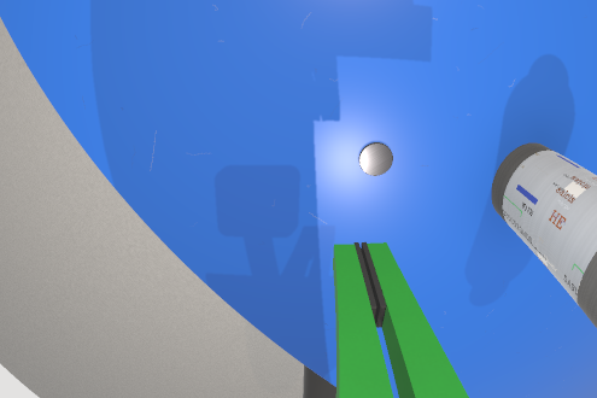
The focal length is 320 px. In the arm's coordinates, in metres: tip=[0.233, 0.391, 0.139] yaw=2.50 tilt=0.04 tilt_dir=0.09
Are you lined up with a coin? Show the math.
Coin: at (375, 158)
Going straight down, the gripper lands at: (340, 167)
Error right in the picture ≈ 0.018 m
Error up in the picture ≈ 0.006 m
Picture right, in the arm's axes = (cos(yaw), sin(yaw)) = (cos(2.50), sin(2.50)) = (-0.801, 0.598)
Picture up, in the arm's axes = (-sin(yaw), cos(yaw)) = (-0.598, -0.801)
Move = error right * picture right + error up * picture up = 0.018 * (-0.801, 0.598) + 0.006 * (-0.598, -0.801) = (-0.018, 0.006) m
New position = tip + move = (0.233, 0.391) + (-0.018, 0.006) = (0.215, 0.397) m
Length of the move = sqrt((-0.018)^2 + 0.006^2) = 0.019 m
Lined up (within 0.02 m)? 0.019 < 0.02, so yes
